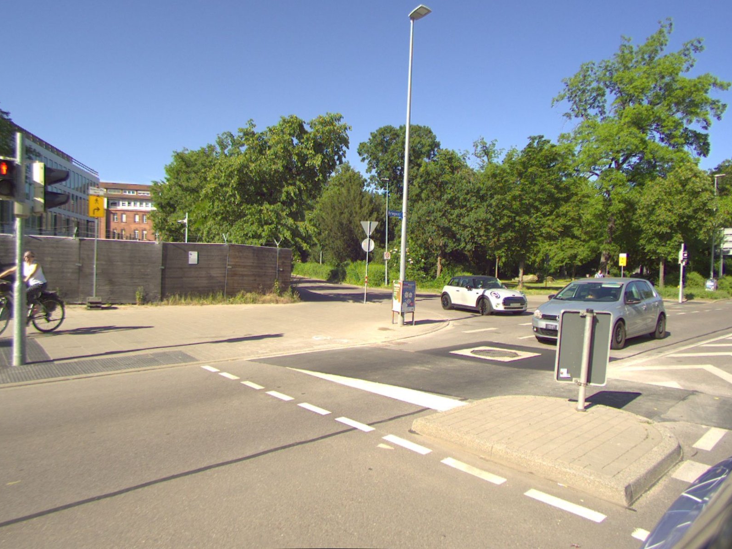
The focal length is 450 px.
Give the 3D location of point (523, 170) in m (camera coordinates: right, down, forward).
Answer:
(11.95, -7.64, 35.75)

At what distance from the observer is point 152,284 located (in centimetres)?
1508

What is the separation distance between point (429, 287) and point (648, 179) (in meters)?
20.1

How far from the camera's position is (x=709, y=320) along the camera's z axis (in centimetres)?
1619

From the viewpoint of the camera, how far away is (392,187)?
75798 mm

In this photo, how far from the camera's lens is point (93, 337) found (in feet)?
29.3

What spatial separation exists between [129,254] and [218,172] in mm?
5648

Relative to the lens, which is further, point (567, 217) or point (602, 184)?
point (602, 184)

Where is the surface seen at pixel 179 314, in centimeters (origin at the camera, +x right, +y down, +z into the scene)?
(-550, 112, 1304)

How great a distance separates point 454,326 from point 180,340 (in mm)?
7719

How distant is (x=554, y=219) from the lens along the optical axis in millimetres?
33373

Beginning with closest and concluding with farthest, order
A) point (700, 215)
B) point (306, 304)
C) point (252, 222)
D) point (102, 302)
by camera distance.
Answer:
1. point (102, 302)
2. point (306, 304)
3. point (252, 222)
4. point (700, 215)

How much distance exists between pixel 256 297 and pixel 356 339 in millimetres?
8104

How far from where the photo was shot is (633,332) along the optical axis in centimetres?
1022

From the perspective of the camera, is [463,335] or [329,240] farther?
[329,240]

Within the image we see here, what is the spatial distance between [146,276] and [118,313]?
257 cm

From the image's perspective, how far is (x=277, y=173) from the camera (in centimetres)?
1945

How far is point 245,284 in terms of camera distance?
17287 millimetres

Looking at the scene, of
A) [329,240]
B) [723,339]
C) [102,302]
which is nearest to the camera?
[723,339]

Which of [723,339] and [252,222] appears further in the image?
[252,222]

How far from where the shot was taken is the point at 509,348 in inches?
372

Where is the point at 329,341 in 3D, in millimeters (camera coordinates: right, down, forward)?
(-832, 1419, 10063)

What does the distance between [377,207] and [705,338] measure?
41647mm
